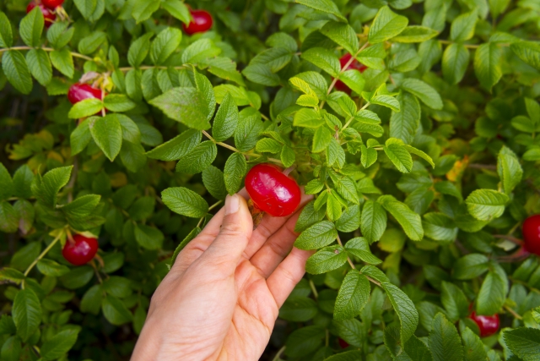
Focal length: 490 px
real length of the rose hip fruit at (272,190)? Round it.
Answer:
I'd put the rose hip fruit at (272,190) at 1 inch.
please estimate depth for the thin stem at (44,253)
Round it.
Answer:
The depth is 12 inches.
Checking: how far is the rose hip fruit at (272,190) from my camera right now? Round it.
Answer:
9 inches, roughly.
